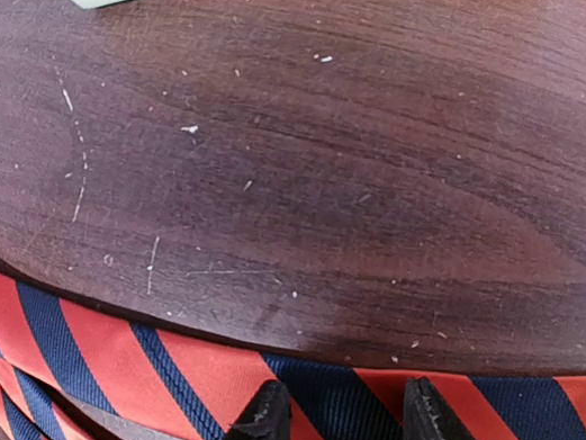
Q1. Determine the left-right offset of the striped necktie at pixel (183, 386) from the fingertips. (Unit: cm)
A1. Left 4.7 cm

